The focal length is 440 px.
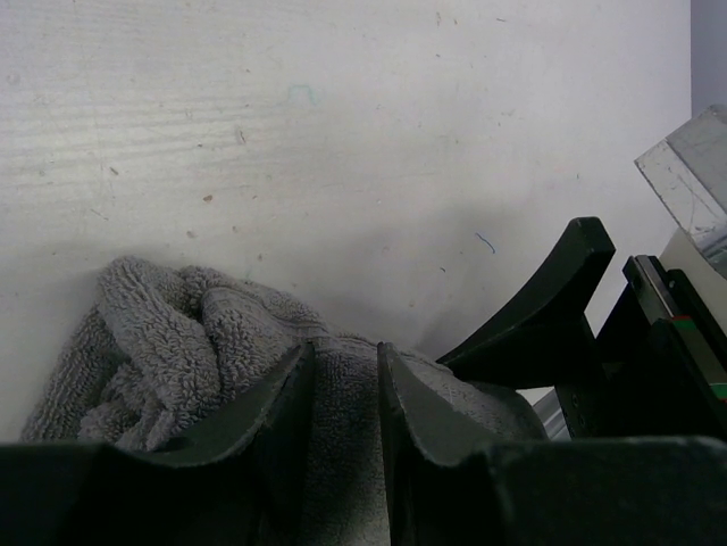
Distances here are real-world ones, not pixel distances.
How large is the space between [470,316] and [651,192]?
1.058 feet

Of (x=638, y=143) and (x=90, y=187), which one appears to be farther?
(x=638, y=143)

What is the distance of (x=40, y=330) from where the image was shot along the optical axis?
0.14 m

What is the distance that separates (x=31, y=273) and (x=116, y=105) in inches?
2.43

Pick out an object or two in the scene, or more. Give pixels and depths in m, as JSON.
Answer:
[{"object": "grey towel", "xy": [170, 341], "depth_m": 0.130}]

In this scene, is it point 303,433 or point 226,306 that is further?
point 226,306

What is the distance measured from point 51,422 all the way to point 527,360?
0.19 metres

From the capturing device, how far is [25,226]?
0.14 meters

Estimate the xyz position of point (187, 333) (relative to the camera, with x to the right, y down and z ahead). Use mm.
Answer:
(-55, 17, 133)

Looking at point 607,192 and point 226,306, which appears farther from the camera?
point 607,192

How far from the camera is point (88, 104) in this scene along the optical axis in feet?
0.47

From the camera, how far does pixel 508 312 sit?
0.20 meters

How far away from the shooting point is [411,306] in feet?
0.81

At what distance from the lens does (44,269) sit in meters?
0.14

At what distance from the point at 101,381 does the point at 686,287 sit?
0.653 feet

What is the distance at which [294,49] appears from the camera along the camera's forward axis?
0.19 meters

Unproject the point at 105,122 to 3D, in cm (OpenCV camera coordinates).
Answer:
(-9.0, -5.2, 14.7)

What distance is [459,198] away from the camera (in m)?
0.27
